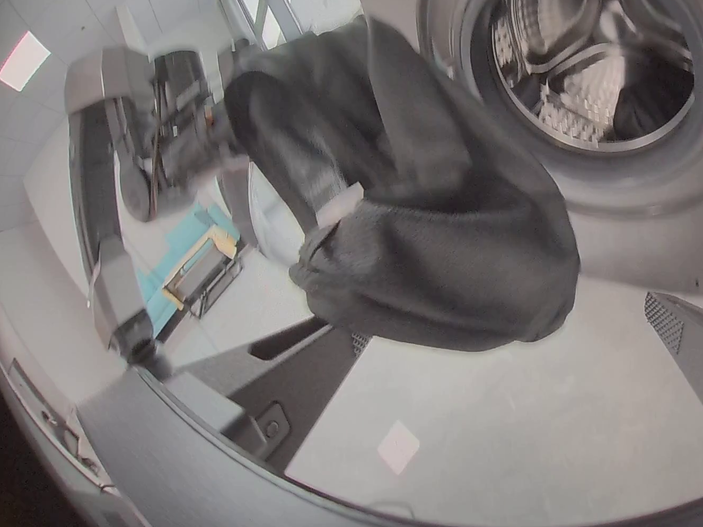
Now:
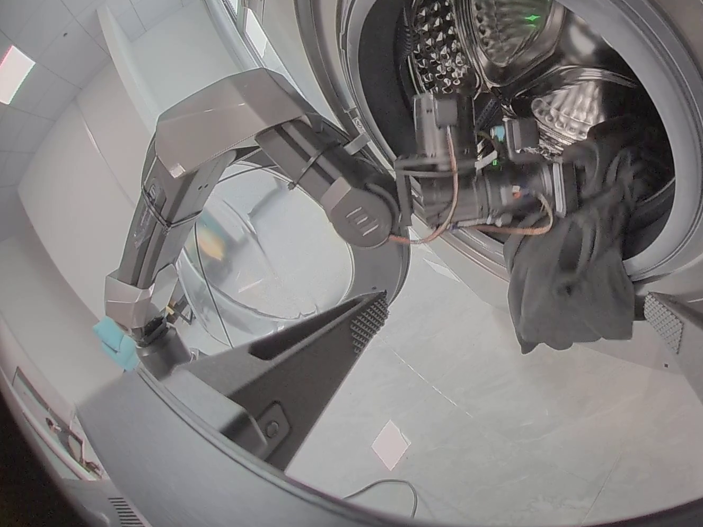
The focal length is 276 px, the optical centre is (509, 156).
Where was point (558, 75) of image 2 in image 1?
[590, 55]
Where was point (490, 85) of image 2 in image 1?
[530, 69]
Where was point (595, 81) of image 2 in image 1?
[619, 57]
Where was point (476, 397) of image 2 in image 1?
[519, 347]
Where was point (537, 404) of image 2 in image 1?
[579, 346]
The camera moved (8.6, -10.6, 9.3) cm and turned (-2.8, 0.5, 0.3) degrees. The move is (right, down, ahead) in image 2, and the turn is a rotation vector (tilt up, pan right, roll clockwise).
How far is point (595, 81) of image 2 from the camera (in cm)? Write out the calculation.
Match in image 1: (619, 57)
Lens distortion: too large to triangulate
Estimated depth ≈ 44.0 cm
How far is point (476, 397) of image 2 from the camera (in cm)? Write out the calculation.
Match in image 1: (519, 347)
Lens distortion: too large to triangulate
Estimated depth ≈ 44.7 cm
